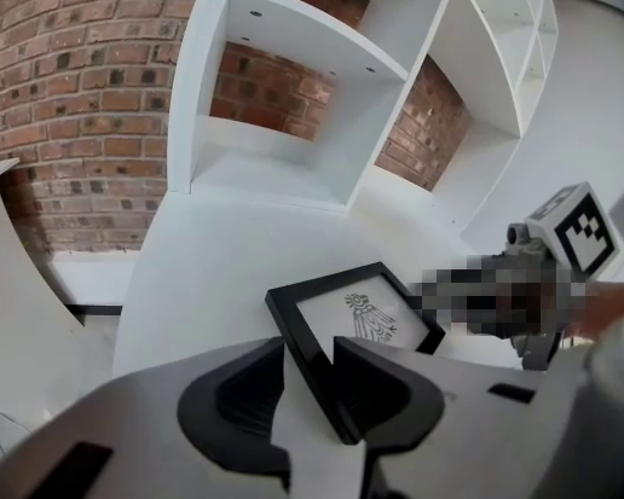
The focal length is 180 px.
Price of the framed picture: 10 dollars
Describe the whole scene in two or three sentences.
A gripper with dark fingers is positioned at the edge of a black-framed picture lying on a white surface. White open shelving stands behind it, with brickwork visible through and beside it. On the right is another device carrying a black-and-white square marker, partly covered by a pixelated patch.
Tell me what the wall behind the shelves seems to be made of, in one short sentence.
The wall appears to be made of reddish brick.
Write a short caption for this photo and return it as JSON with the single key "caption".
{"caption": "A gripper reaches toward a black picture frame lying on a white surface"}
At what distance from the camera does the spot at pixel 282,97 appear?
Approximately 40.2 cm.
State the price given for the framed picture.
10 dollars
